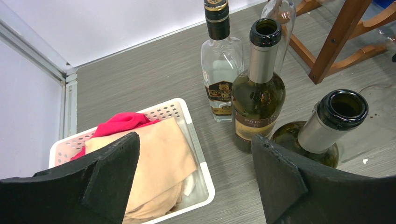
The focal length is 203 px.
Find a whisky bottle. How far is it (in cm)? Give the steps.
Pixel: (221, 70)
Endpoints: (201, 61), (244, 61)
Span in pixels = 244 - 201 = 43 px
Physical span ≈ 6.5 cm
Distance from the camera = focal length × physical span / span in pixels = 203 × 6.5 / 43 = 30.7 cm
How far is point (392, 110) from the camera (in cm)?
40.8
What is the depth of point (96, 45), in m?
0.614
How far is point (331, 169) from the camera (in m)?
0.080
